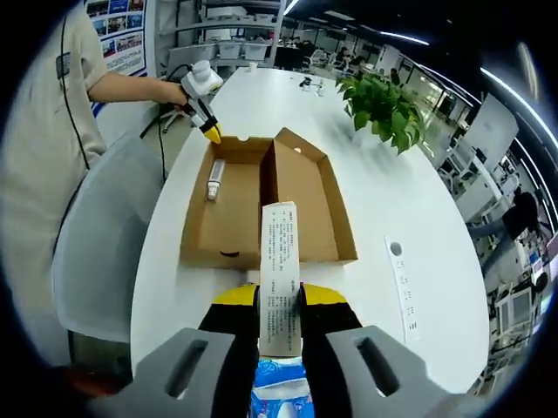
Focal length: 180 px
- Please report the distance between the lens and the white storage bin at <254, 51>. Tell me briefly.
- Estimated at 64.8 inches.
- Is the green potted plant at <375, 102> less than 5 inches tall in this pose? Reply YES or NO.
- NO
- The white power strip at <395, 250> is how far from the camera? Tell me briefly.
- Depth: 15.5 inches.
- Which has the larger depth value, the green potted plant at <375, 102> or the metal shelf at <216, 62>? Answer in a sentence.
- It would be the metal shelf.
